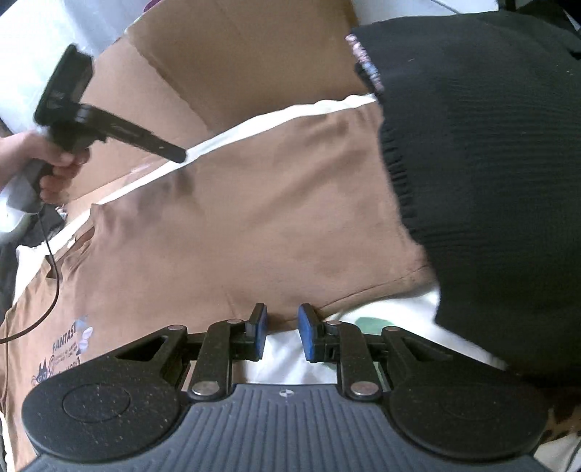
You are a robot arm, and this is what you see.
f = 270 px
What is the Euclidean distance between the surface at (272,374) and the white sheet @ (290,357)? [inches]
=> 0.6 inches
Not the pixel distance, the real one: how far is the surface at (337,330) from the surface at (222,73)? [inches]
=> 10.8 inches
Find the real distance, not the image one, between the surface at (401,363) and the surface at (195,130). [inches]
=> 13.5 inches
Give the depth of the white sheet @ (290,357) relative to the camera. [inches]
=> 5.5 inches
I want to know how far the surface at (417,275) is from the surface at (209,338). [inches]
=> 4.2 inches
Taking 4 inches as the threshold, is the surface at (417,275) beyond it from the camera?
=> Yep
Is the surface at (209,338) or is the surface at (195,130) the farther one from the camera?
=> The surface at (195,130)
